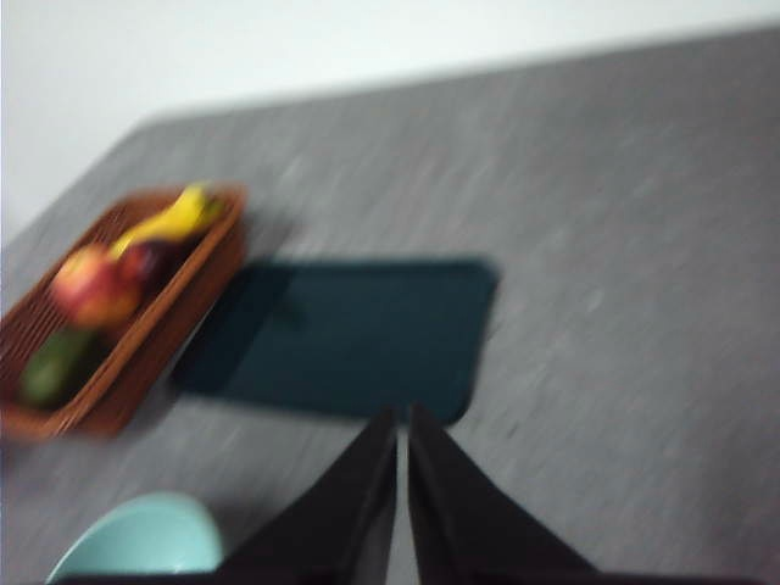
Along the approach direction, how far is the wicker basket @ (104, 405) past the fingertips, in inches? about 10.5 in
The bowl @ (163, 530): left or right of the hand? left
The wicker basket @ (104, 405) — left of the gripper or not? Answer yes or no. yes
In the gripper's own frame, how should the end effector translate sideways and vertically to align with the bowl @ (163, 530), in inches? left by 5.8 in / down by 7.5 in
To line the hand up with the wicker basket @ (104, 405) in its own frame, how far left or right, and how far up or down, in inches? left by 9.1 in / down by 6.6 in
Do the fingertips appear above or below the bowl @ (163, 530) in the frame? above
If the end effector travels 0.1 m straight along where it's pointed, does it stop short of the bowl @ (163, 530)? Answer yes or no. yes
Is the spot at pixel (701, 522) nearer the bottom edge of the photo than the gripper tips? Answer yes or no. yes
